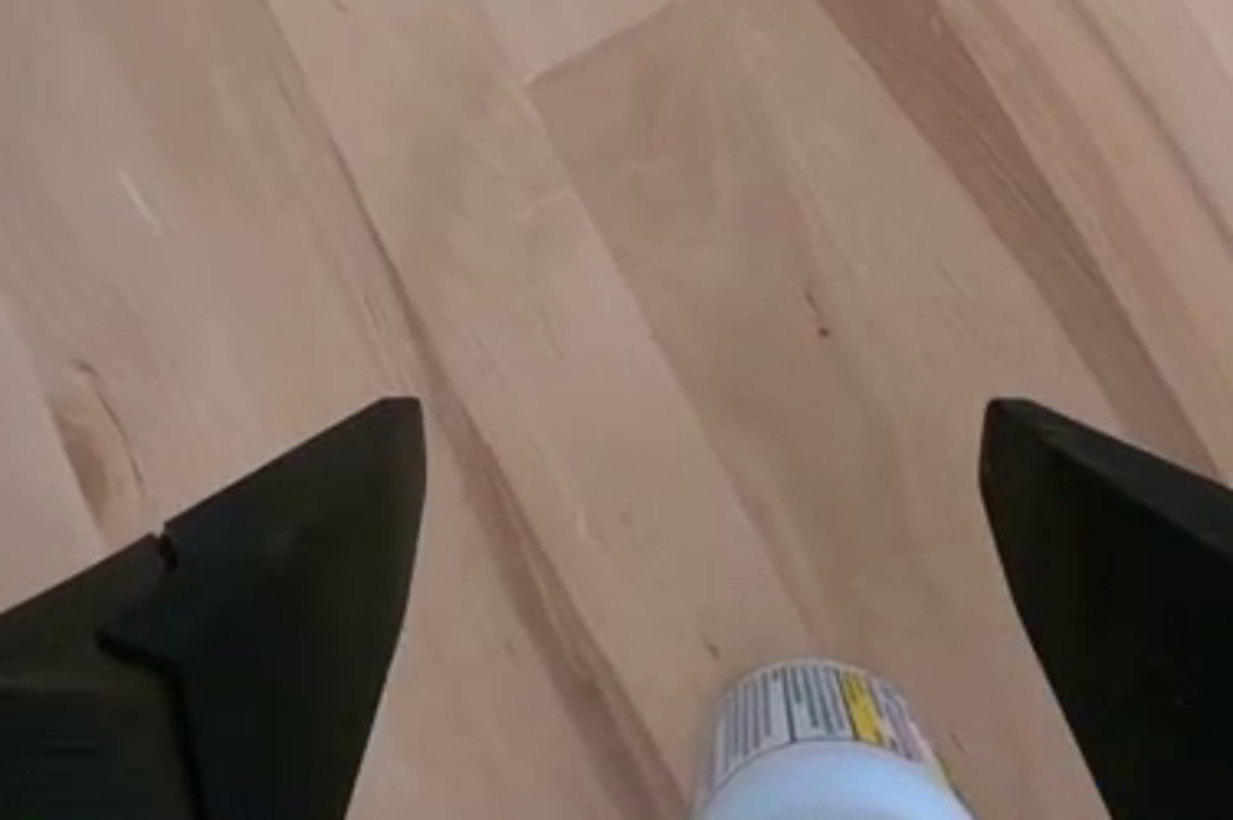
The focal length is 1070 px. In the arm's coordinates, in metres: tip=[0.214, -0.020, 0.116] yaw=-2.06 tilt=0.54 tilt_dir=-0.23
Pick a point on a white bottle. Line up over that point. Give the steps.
White bottle: at (824, 772)
Spot straight below the gripper: (752, 430)
Gap right in the image ~ 0.012 m
Gap up in the image ~ -0.052 m
Image right, in the arm's axes = (cos(yaw), sin(yaw)) = (cos(-2.06), sin(-2.06)) = (-0.470, -0.883)
Image up, in the arm's axes = (-sin(yaw), cos(yaw)) = (0.883, -0.470)
Move = gap right * image right + gap up * image up = 0.012 * (-0.470, -0.883) + (-0.052) * (0.883, -0.470) = (-0.052, 0.014) m
Target = tip + move = (0.214, -0.020) + (-0.052, 0.014) = (0.162, -0.006) m
Distance to move = sqrt((-0.052)**2 + 0.014**2) = 0.054 m
Lined up before moving (within 0.02 m)? 0.054 >= 0.02, so no
